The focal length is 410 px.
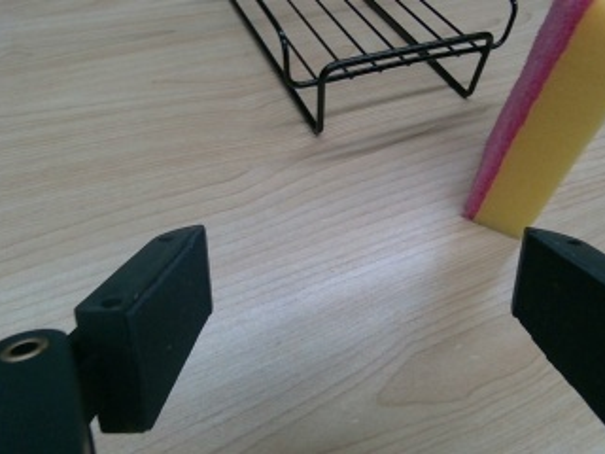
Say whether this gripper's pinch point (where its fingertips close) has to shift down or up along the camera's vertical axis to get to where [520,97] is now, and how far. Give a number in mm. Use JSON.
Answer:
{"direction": "up", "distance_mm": 56}

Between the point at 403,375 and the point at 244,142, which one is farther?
the point at 244,142

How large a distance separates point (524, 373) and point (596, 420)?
2.9cm

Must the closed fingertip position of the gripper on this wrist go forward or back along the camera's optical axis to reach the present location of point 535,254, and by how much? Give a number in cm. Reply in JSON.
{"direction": "back", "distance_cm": 2.6}

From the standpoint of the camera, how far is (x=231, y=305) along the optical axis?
175 millimetres

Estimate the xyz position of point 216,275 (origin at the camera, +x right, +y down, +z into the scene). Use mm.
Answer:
(-38, 21, 184)

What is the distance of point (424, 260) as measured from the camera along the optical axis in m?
0.190

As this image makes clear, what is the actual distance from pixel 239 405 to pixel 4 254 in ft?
0.417

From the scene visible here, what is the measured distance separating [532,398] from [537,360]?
0.016 metres

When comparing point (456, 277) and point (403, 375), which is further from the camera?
point (456, 277)

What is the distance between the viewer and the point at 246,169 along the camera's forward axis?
22.1 cm

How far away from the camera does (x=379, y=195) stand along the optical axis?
0.696 ft

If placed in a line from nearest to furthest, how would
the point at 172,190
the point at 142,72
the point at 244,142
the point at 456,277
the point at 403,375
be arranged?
the point at 403,375, the point at 456,277, the point at 172,190, the point at 244,142, the point at 142,72

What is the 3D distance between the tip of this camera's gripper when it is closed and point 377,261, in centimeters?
7.9

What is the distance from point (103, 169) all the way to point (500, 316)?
20.7 cm

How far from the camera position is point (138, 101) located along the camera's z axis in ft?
0.826

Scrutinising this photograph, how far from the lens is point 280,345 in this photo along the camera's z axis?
166 millimetres

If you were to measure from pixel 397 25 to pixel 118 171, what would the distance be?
0.228m

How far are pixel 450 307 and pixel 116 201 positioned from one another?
6.56 inches

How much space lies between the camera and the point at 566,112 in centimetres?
14.0

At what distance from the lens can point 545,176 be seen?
16.3cm

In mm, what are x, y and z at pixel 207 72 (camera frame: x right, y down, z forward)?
(-62, -100, 270)

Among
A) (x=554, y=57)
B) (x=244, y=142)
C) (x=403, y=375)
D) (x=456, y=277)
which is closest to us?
(x=554, y=57)

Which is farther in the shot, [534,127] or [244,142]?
[244,142]

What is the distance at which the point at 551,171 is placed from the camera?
6.29 inches

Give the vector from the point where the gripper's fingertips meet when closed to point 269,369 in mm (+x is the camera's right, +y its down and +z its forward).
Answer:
(-28, 48, 47)

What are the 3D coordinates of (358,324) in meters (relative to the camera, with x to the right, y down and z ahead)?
(0.024, 0.041, 0.171)
